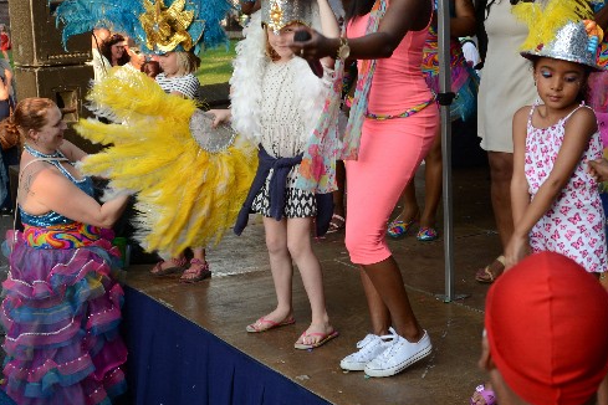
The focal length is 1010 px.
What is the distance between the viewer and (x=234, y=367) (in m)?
4.44

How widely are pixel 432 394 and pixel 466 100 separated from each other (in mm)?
3619

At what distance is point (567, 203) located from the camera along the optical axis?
3.28m

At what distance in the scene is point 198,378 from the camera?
4.78 m

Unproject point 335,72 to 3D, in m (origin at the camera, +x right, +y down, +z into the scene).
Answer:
(0.12, -0.51, 4.03)

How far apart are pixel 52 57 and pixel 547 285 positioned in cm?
838

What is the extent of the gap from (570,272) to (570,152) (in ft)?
6.13

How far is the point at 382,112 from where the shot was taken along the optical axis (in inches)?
151

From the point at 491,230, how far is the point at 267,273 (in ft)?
4.81

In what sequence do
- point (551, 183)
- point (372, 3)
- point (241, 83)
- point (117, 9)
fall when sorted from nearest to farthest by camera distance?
1. point (551, 183)
2. point (372, 3)
3. point (241, 83)
4. point (117, 9)

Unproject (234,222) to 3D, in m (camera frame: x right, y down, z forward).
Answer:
(-0.33, 0.10, 4.86)

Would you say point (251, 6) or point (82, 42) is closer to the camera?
point (251, 6)

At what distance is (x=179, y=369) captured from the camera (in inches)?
196

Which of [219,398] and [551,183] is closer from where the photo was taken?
[551,183]

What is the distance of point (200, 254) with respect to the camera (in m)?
5.52

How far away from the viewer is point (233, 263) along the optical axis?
587 centimetres

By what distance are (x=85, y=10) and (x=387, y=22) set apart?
2.35 m

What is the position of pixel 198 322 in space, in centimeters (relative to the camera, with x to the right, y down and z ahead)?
(-49, 56, 476)

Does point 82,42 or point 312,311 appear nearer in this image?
point 312,311

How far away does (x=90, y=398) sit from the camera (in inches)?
195

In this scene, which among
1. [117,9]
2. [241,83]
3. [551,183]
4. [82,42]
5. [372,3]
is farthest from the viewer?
[82,42]

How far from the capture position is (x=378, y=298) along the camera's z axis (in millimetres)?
4081

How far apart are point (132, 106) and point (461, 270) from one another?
6.21 ft
